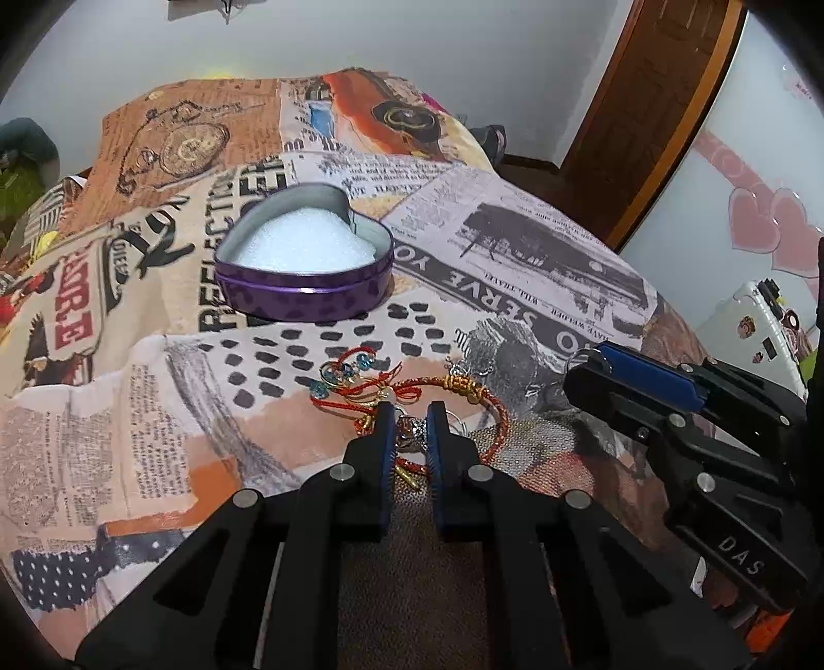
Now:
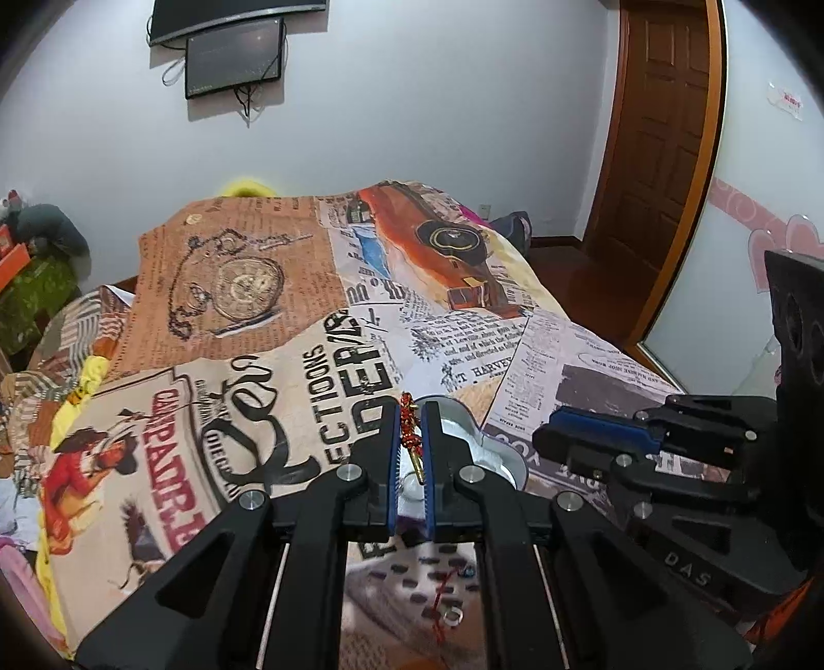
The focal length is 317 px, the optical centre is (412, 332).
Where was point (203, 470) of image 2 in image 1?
[103, 274]
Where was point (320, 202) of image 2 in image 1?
[283, 83]
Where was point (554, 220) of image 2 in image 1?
[534, 141]
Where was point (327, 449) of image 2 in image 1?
[208, 239]
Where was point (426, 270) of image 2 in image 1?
[372, 139]
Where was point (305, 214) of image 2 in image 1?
[265, 91]
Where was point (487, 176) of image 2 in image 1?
[468, 86]
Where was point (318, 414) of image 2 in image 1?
[209, 210]
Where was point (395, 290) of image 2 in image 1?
[331, 144]
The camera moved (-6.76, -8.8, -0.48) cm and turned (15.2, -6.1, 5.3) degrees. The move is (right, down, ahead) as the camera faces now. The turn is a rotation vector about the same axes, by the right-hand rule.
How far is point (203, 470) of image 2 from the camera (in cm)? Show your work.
Match in image 1: (103, 274)
Lens distortion: too large to triangulate
Depth by eye ≈ 19.4 cm
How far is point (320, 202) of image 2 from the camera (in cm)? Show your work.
Match in image 1: (283, 83)
Lens distortion: too large to triangulate
Depth by eye ≈ 72.9 cm
